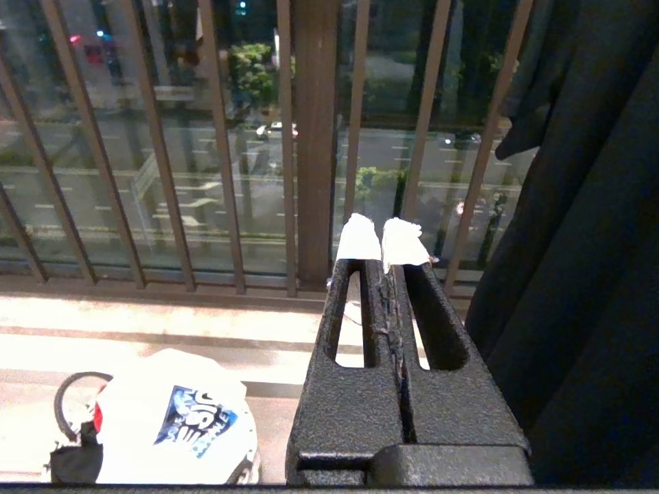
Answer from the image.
distance pixel x=126, y=51 and the garment at x=174, y=419
In centimeters, please. 66 centimeters
Please compare pixel x=183, y=234 and pixel x=126, y=51 and say which is nearer to the camera. Pixel x=126, y=51 sits closer.
Find the difference in distance from the camera, pixel x=182, y=296 versus pixel x=427, y=30. In centimeters, please. Just about 42 centimeters.
How far is pixel x=183, y=234 located from pixel x=235, y=429 (centimeters)? I'd say 46 centimeters.
Tell me the distance from the viewpoint to the garment at x=174, y=419. In centimeters, please. That's 80 centimeters.
Give me the depth of pixel x=114, y=96. In centimeters, please. The camera is 84 centimeters from pixel x=114, y=96.
Pixel x=182, y=296 to pixel x=114, y=96, how far (centimeters)? About 51 centimeters.
Are the camera and pixel x=403, y=114 separated by more than 100 centimeters? Reply YES or NO. NO.
